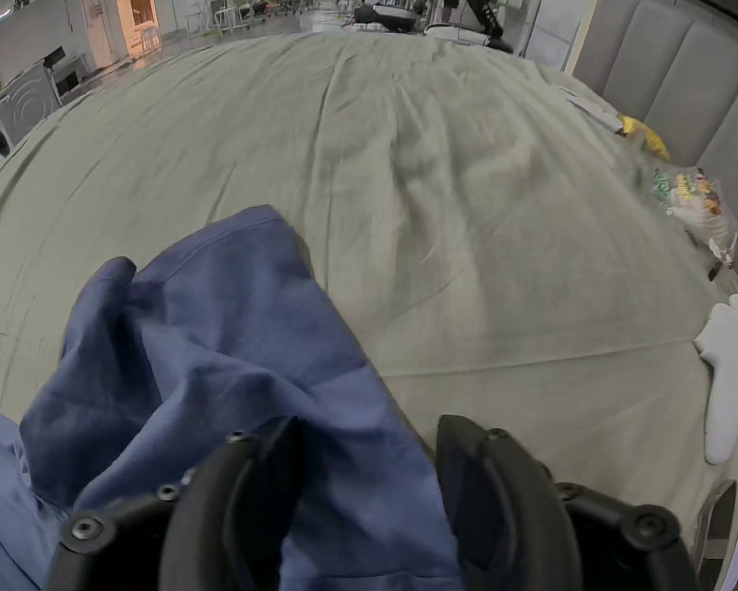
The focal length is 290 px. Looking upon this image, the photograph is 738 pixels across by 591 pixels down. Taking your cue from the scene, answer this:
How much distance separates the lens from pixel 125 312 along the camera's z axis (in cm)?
13.0

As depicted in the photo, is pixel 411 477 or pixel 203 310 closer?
pixel 411 477

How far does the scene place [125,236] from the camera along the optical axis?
14.5cm

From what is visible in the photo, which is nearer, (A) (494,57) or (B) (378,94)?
(B) (378,94)

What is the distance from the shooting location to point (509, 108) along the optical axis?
10.65 inches

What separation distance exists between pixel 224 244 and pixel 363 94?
0.225m

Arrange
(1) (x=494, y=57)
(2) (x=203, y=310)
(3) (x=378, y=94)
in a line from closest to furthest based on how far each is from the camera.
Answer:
(2) (x=203, y=310) < (3) (x=378, y=94) < (1) (x=494, y=57)

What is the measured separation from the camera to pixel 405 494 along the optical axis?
0.099 metres

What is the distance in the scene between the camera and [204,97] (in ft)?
0.848

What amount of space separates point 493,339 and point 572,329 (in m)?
0.053

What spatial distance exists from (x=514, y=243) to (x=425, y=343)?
8.9cm

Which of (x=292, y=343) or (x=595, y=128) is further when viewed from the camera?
(x=595, y=128)

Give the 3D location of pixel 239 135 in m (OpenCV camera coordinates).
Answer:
(-0.110, -0.136, 0.204)

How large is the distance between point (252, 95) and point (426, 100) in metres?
0.190

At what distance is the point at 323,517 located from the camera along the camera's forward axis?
9.6 centimetres

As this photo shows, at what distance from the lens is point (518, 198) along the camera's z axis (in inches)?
7.09

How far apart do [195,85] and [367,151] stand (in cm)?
33.1

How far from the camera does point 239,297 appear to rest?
0.427ft

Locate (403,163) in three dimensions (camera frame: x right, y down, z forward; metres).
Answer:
(0.024, -0.094, 0.189)

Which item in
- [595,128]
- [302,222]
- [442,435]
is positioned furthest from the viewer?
[595,128]

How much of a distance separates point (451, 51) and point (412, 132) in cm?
42.8

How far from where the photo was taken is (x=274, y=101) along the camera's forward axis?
240 millimetres

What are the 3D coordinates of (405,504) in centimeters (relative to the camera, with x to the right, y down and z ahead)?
(1.5, 8.6, 9.7)
